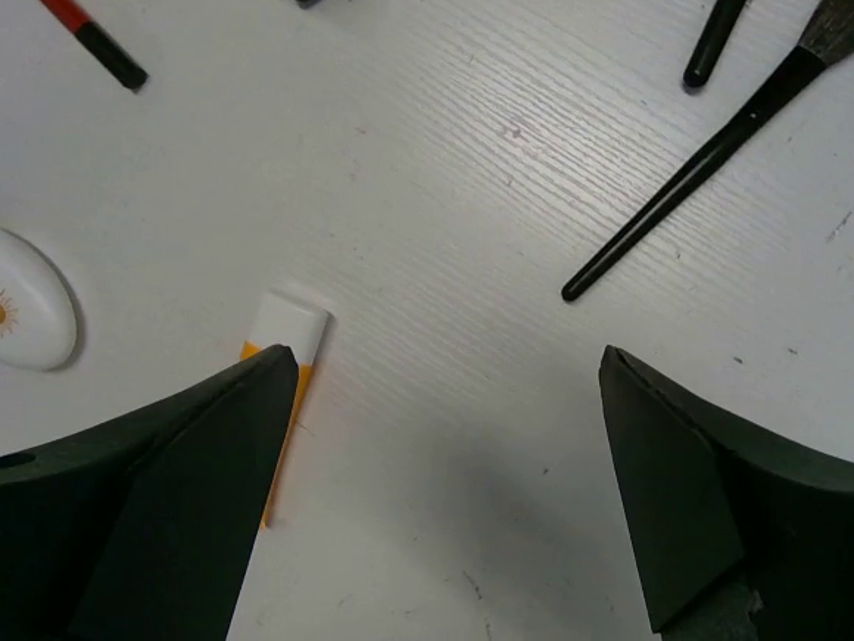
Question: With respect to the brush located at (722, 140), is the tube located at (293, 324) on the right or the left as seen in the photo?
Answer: left

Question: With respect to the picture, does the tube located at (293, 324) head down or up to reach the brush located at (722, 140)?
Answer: up

